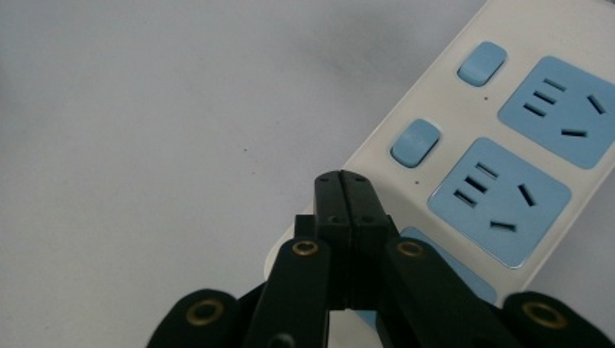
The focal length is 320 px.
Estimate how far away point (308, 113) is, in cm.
16.0
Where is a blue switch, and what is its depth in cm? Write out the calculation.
Pixel: (480, 64)
Edges: (470, 54), (492, 73)
Span in pixels = √((492 − 470)² + (73 − 54)²) = 29 px
Physical span ≈ 1.1 cm
Depth = focal length × physical span ÷ span in pixels = 320 × 1.1 ÷ 29 = 12.1 cm
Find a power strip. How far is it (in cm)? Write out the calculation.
Pixel: (485, 158)
Edges: (438, 58), (593, 193)
Span in pixels = √((593 − 438)² + (193 − 58)²) = 206 px
Physical span ≈ 7.0 cm
Depth = focal length × physical span ÷ span in pixels = 320 × 7.0 ÷ 206 = 10.9 cm
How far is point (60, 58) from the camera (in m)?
0.206
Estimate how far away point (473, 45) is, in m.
0.124
